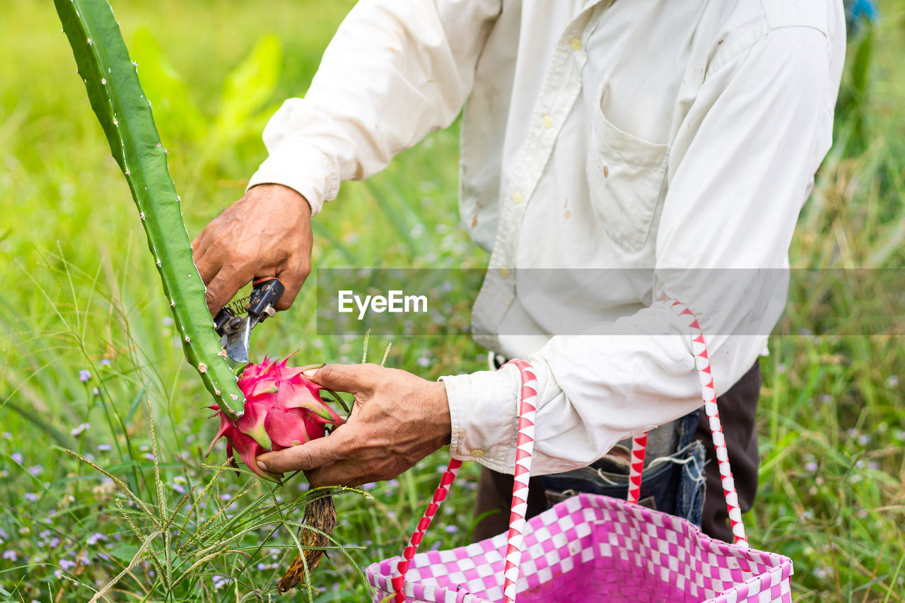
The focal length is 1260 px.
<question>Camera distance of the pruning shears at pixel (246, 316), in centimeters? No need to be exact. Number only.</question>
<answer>119</answer>
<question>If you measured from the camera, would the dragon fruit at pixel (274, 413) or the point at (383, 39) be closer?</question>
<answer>dragon fruit at pixel (274, 413)</answer>
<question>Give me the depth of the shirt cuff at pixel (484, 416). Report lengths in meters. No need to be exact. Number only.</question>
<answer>1.09</answer>
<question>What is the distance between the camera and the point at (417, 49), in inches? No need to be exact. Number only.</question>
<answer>54</answer>
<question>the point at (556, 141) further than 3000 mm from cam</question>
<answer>No</answer>
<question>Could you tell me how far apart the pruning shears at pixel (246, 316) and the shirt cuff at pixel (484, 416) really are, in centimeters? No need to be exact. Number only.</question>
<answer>26</answer>
